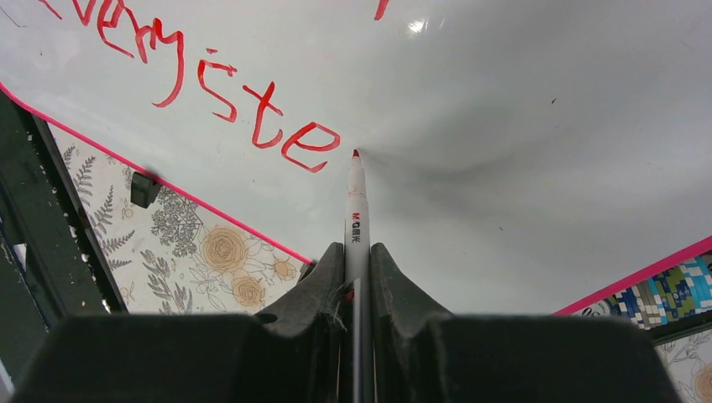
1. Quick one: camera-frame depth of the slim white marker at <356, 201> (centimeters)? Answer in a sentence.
Its depth is about 15.6 centimetres.
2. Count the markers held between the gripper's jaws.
One
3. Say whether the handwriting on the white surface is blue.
No, it's red.
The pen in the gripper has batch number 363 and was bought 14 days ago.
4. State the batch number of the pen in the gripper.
363
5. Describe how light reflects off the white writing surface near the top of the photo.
A small bright glare spot shows on the glossy white surface.
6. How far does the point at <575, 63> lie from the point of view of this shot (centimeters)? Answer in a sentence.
The camera is 12.3 centimetres from the point at <575, 63>.
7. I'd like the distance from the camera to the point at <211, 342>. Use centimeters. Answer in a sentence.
I'd estimate 3.3 centimetres.
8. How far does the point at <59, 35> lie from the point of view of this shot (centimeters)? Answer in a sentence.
The depth is 21.1 centimetres.
